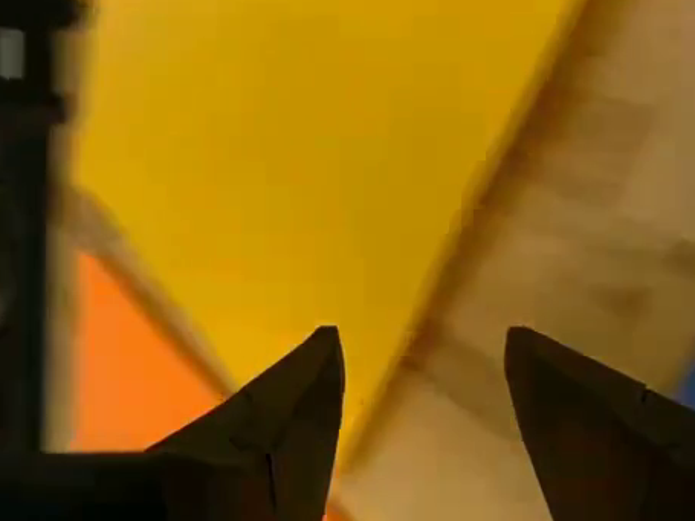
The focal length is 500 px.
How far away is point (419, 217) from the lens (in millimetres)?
139

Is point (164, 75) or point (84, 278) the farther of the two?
point (84, 278)

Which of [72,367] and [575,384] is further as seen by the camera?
[72,367]

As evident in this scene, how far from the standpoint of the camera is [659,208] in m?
0.10

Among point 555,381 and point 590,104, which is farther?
point 590,104

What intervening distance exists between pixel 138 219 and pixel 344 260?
14.9 centimetres

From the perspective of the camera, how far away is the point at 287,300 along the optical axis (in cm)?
18.3

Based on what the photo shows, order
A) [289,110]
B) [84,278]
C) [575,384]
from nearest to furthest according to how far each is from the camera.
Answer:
1. [575,384]
2. [289,110]
3. [84,278]

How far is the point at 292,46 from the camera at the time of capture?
0.17 meters

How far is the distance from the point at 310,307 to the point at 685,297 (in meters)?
0.11

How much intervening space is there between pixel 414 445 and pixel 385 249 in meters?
0.06

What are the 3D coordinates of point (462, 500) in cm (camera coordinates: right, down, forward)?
(3.3, 6.9, 13.8)

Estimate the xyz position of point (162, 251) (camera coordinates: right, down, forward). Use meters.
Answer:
(-0.089, -0.004, 0.248)

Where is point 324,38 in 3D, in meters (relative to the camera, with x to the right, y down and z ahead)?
(-0.007, -0.071, 0.160)

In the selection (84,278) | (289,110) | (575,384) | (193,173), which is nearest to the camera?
(575,384)

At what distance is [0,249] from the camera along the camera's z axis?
0.36 metres

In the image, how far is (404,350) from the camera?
148 millimetres

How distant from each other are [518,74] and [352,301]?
0.272ft

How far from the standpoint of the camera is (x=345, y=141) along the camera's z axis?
15.6 centimetres

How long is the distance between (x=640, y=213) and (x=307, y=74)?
0.370 ft

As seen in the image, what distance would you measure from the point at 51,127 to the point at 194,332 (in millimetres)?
113

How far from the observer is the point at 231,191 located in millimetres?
202

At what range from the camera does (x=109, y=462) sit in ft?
0.11
